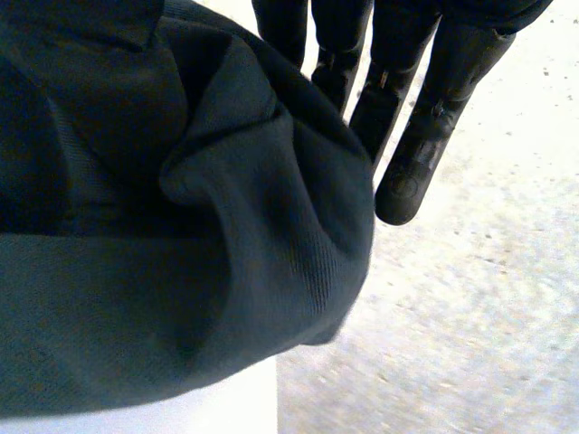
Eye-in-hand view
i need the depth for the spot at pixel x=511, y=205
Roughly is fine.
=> 51 centimetres
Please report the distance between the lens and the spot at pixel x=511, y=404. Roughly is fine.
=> 61 centimetres
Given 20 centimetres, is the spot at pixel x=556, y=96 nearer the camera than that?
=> no
